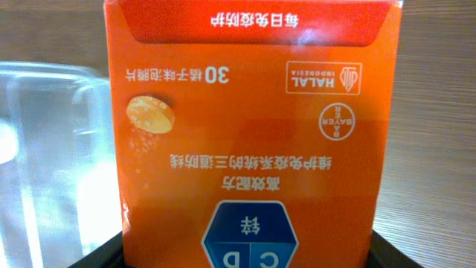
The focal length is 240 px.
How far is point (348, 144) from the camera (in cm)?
5.9
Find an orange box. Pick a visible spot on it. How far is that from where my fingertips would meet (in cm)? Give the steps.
Where the fingertips would meet: at (235, 222), depth ≈ 9.5 cm
Orange box: at (251, 80), depth ≈ 5.7 cm
Forward = object depth - fingertip depth = 5.7 - 9.5 = -3.8 cm
Right of the fingertips ≈ 0.4 cm
Down from the fingertips ≈ -4.7 cm
Total distance = √(forward² + right² + down²) = √((-3.8)² + 0.4² + (-4.7)²) = 6.1 cm
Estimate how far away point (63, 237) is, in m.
0.36
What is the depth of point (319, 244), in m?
0.06
